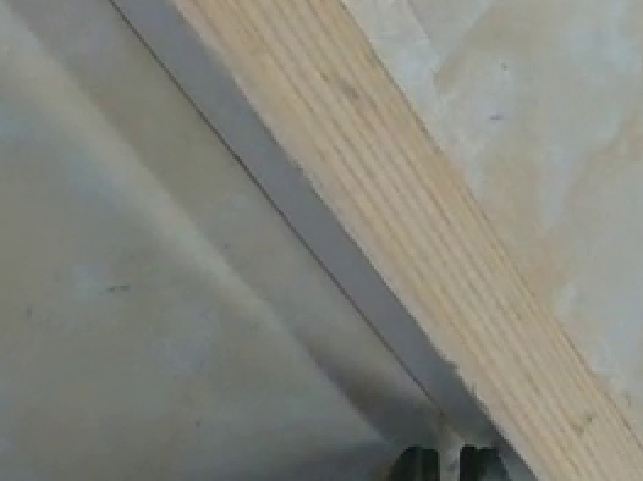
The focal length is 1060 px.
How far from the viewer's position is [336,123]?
5.21 inches

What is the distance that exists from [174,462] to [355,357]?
1.08 inches

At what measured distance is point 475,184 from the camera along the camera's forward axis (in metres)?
0.147

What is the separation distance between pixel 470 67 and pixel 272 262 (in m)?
0.038

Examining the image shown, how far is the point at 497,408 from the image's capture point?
0.150 meters

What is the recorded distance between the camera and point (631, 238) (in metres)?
0.159

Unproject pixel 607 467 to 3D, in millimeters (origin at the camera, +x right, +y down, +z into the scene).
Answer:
(45, 36, 161)

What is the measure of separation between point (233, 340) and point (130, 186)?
0.023 m

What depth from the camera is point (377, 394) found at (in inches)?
5.72

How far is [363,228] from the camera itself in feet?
0.445

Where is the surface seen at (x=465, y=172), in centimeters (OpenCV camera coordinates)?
(2.0, -0.9, 14.6)

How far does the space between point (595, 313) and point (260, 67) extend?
6.6 cm

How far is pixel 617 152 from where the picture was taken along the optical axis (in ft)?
0.510

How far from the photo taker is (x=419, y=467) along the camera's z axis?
0.429ft

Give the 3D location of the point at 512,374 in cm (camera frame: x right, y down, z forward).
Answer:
(2.8, 1.9, 15.0)

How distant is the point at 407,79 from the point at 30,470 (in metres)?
0.068

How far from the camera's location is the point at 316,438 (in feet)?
0.469
